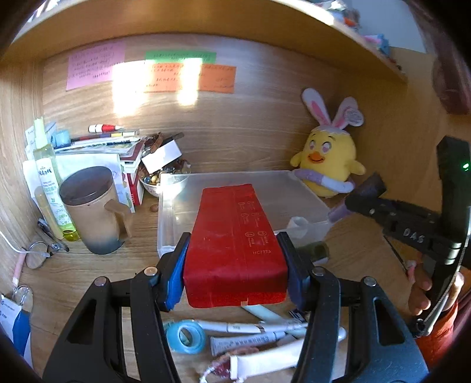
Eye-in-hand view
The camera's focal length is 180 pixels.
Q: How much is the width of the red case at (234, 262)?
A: 5.2 cm.
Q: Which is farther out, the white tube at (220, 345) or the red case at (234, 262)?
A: The white tube.
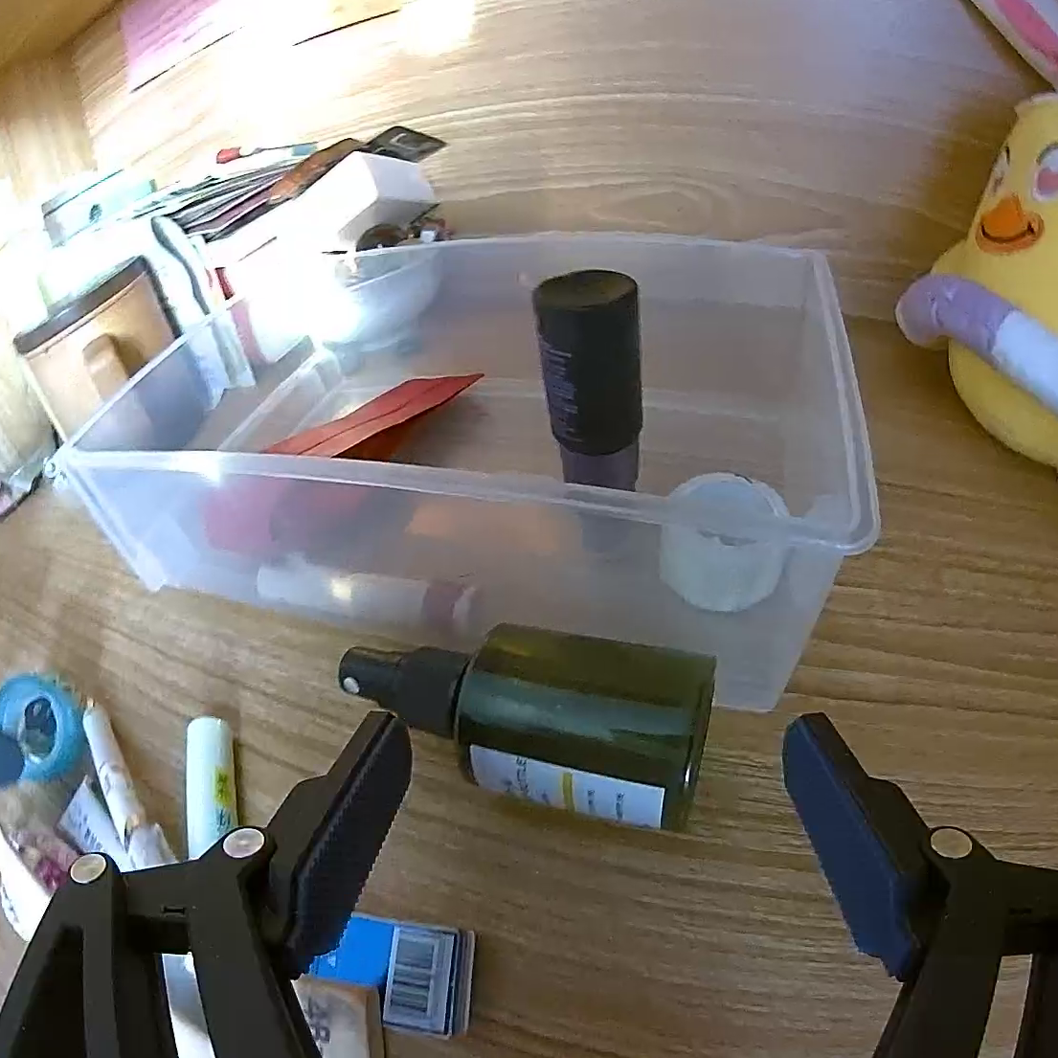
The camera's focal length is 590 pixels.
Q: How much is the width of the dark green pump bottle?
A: 3.8 cm.
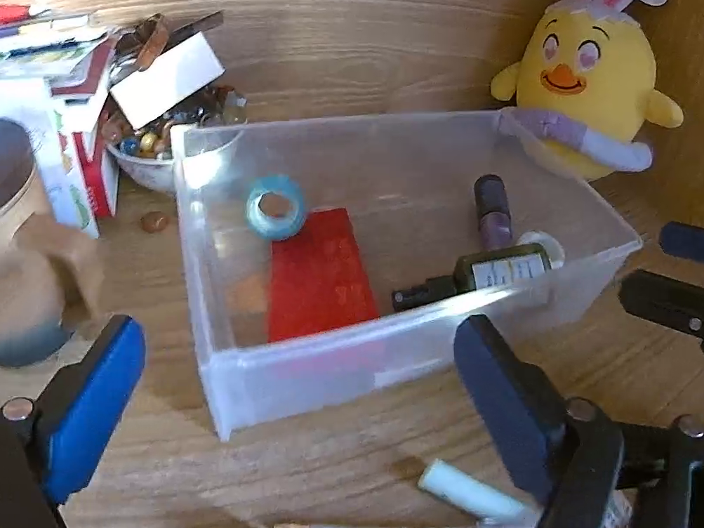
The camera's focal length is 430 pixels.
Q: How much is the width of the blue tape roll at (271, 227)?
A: 3.7 cm.
